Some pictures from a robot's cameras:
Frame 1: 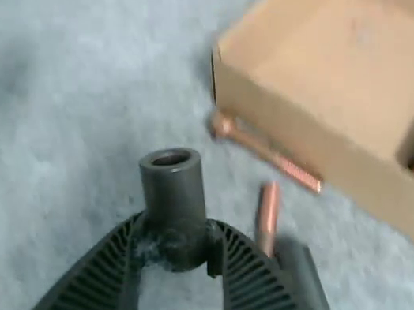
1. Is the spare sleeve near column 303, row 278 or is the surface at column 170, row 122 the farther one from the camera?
the surface at column 170, row 122
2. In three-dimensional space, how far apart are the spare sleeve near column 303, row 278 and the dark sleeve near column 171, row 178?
4.2 in
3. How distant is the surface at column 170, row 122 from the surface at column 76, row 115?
2.5 in
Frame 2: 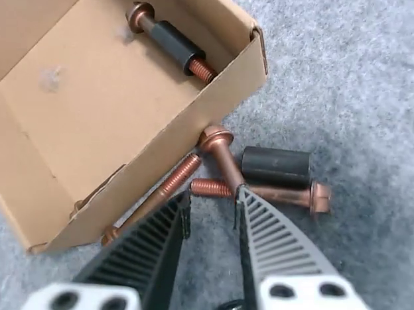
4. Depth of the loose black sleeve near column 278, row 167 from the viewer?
6.0 in
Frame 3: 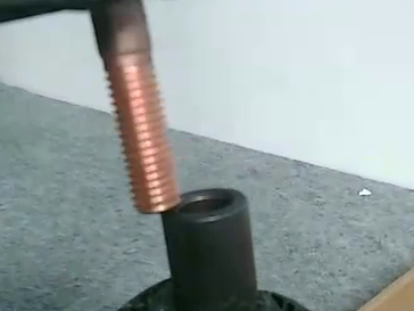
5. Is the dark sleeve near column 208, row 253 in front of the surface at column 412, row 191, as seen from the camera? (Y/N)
Y
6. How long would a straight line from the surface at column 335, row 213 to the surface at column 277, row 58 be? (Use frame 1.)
4.5 in
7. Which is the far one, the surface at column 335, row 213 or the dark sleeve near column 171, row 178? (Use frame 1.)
the surface at column 335, row 213
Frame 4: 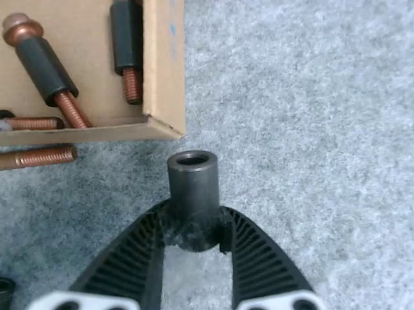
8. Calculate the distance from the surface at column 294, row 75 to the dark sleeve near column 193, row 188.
3.6 in
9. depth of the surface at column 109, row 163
6.4 in
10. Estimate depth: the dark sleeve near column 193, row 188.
4.0 in
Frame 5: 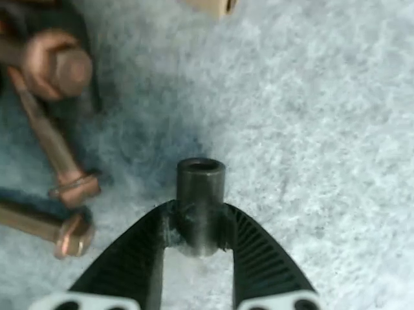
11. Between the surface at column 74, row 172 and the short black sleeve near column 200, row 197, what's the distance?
2.0 in
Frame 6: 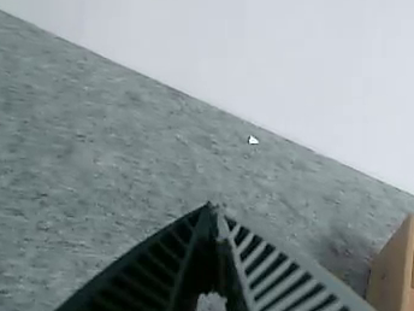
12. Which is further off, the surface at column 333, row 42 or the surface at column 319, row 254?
the surface at column 333, row 42
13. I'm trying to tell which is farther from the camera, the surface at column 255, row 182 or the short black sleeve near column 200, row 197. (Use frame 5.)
the surface at column 255, row 182
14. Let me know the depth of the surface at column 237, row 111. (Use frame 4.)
6.2 in
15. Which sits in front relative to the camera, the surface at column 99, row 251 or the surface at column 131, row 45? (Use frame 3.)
the surface at column 131, row 45
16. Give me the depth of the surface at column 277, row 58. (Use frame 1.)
9.9 in
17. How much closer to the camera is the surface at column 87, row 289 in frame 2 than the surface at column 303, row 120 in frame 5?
1.7 in
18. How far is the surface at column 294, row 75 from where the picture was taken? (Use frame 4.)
6.1 in
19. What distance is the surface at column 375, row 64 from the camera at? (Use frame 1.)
9.7 in
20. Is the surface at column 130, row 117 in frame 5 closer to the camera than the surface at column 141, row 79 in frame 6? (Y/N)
Y
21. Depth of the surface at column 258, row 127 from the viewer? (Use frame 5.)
4.7 in
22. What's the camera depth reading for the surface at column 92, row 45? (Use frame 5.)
4.3 in
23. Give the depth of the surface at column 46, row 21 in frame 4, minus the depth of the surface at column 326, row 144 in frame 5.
1.9 in
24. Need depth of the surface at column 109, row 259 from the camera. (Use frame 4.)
3.4 in
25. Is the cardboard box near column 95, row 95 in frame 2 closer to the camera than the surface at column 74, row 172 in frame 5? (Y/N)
N
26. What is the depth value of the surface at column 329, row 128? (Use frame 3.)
19.0 in
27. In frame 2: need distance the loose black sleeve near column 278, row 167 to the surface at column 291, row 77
2.3 in
